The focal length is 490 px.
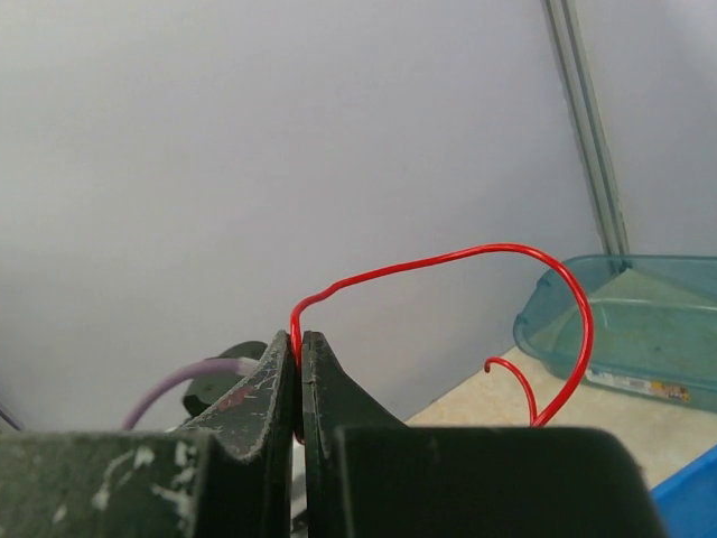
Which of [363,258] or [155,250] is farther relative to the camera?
[363,258]

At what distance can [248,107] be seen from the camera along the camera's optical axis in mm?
648

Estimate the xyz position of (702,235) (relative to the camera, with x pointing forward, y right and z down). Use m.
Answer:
(0.803, 0.538, -0.052)

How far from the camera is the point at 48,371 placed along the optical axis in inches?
25.75

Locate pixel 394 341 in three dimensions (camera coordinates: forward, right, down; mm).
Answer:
(861, 62, 127)

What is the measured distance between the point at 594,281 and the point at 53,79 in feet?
3.019

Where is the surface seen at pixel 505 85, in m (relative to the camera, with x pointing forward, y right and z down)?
(0.784, 0.230, -0.288)

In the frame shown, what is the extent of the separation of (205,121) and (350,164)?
0.217m

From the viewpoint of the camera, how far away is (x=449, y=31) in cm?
72.2

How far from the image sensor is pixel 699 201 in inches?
30.39

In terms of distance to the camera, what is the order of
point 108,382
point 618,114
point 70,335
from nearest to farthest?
point 70,335, point 108,382, point 618,114

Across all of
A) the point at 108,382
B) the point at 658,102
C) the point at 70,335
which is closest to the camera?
the point at 70,335

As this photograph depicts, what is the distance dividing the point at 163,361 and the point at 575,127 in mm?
778

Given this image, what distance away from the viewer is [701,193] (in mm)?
763

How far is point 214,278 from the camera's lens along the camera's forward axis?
70.3 centimetres

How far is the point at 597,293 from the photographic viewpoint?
92.0cm

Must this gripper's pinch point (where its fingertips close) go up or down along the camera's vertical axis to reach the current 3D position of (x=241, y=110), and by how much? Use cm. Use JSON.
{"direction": "up", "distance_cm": 23.6}

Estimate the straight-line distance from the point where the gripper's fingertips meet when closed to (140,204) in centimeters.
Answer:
57.0

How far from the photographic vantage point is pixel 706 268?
2.610ft

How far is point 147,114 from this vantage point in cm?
60.3

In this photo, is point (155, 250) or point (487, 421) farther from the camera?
point (487, 421)

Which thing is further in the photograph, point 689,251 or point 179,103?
point 689,251

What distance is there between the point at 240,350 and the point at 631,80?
725 mm

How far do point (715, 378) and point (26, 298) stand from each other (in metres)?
0.947

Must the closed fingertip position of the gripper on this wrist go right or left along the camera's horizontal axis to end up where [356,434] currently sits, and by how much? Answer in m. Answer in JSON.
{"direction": "right", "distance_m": 0.017}

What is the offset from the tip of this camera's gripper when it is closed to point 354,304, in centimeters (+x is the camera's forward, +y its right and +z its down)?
(65.9, 0.9, 3.7)
